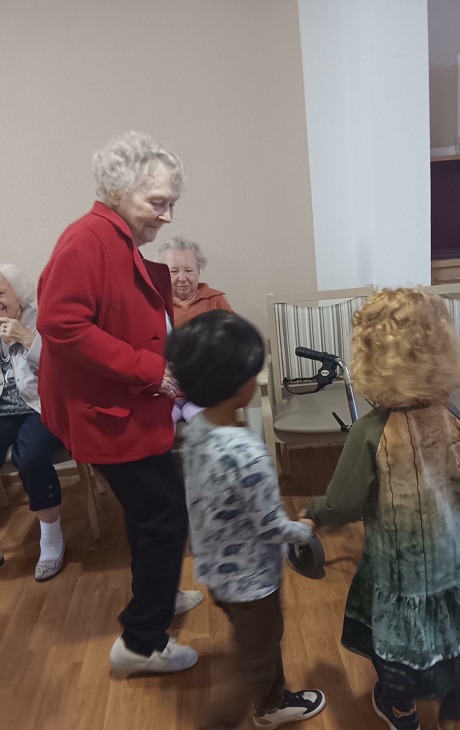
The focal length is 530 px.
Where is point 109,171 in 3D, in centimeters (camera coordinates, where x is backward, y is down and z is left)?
(-128, -47, 29)

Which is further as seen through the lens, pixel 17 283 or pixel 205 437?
pixel 17 283

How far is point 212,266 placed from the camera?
2.80 meters

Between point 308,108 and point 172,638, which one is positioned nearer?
point 172,638

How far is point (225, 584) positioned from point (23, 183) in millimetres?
2282

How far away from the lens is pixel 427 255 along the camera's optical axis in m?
2.43

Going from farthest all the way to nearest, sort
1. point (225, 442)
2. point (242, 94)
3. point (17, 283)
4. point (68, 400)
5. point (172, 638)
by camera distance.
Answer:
point (242, 94) → point (17, 283) → point (172, 638) → point (68, 400) → point (225, 442)

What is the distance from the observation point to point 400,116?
88.8 inches

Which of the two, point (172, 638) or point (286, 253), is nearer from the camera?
point (172, 638)

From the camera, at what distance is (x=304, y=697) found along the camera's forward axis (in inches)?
54.7

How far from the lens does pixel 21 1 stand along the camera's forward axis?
2.46 m

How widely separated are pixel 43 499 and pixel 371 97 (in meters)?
2.13

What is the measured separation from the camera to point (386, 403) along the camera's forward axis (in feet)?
3.39

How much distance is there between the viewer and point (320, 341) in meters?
2.58

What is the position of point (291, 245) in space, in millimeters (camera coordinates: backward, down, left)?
(-2803, -633, -324)

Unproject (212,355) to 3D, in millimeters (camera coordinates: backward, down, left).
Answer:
(-970, -17, 33)

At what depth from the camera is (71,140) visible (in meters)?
2.60

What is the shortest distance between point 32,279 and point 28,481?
3.65 ft

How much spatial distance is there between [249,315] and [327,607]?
155 cm

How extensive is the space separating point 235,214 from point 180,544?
1.81 m

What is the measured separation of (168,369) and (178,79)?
1.86 metres

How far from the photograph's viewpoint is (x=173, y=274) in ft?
7.98

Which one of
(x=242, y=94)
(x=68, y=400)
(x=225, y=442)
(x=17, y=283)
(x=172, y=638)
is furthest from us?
(x=242, y=94)
